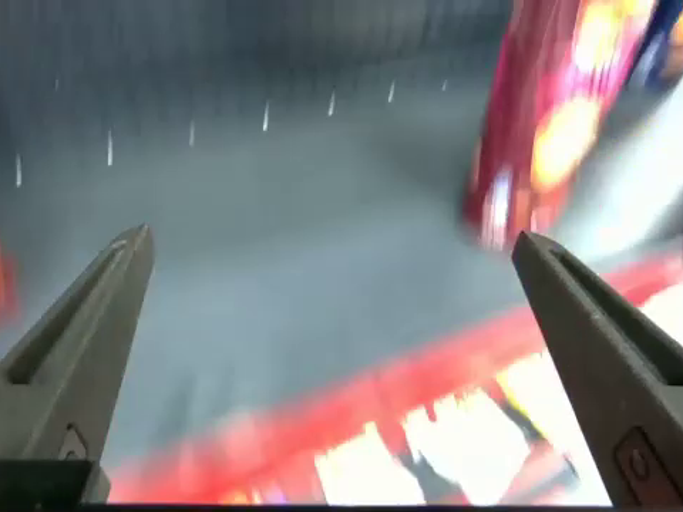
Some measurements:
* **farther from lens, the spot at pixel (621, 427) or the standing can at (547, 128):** standing can at (547, 128)
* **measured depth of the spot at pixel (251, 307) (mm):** 270
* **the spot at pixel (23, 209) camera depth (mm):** 306
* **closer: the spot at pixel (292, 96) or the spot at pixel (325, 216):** spot at pixel (325, 216)
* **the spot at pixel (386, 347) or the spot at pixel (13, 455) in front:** spot at pixel (13, 455)
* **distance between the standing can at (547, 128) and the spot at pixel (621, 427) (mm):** 220
